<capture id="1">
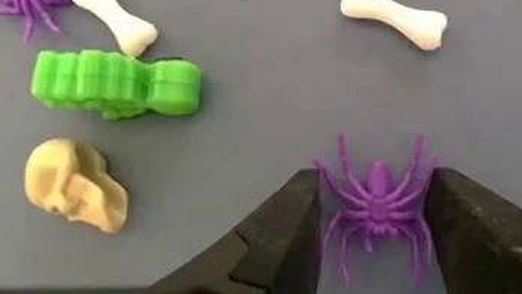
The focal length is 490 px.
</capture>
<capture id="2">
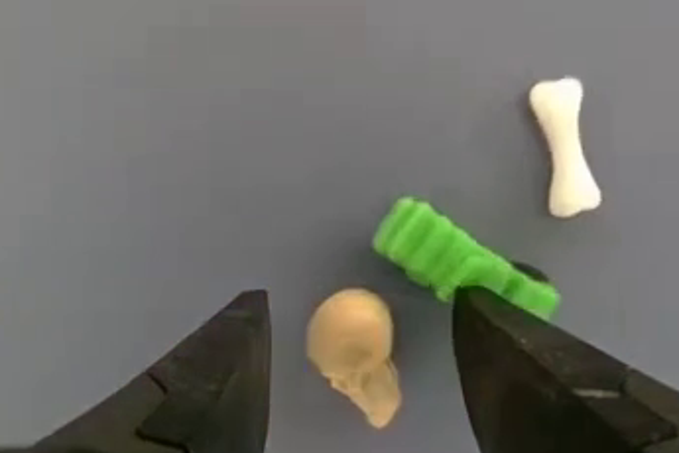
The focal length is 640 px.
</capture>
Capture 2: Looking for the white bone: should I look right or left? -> Right.
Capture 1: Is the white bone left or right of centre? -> Right.
